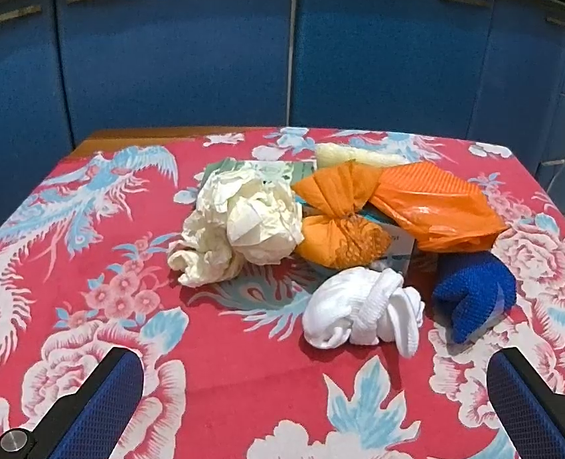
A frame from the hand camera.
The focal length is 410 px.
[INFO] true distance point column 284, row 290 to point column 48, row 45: 0.525 meters
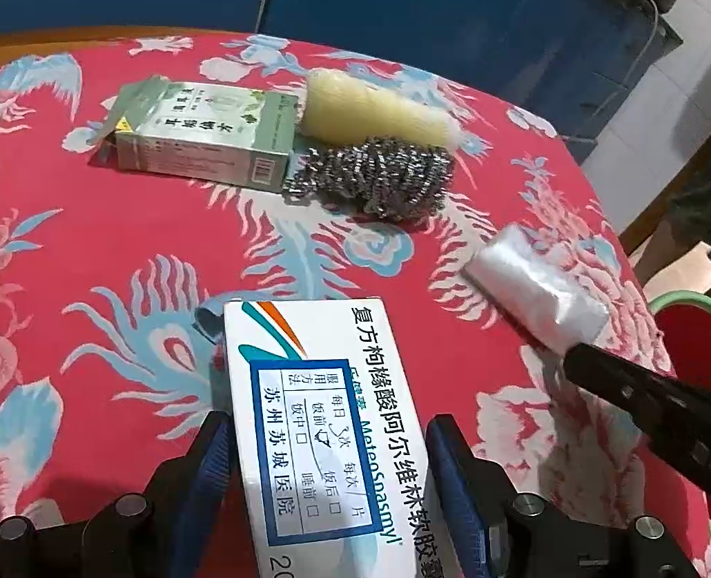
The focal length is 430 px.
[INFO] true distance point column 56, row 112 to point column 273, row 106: 0.140 meters
